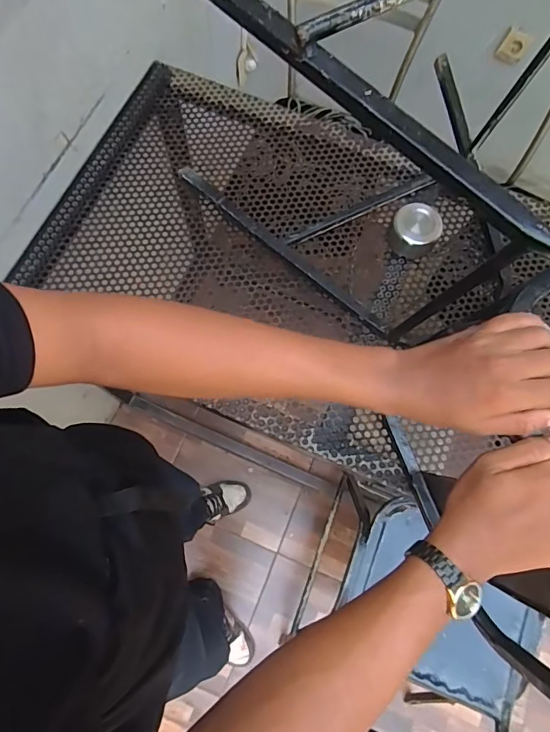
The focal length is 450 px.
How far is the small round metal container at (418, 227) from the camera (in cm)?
77.0
